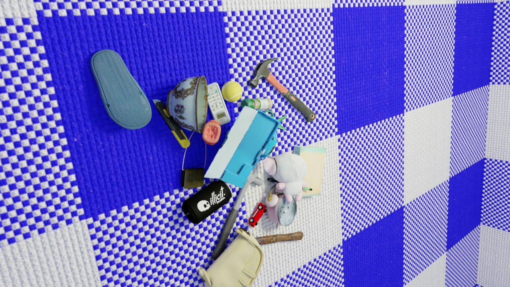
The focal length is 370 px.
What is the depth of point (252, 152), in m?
1.146
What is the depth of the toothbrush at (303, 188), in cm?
134.2
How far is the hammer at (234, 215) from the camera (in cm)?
122.6
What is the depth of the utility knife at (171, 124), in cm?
105.0
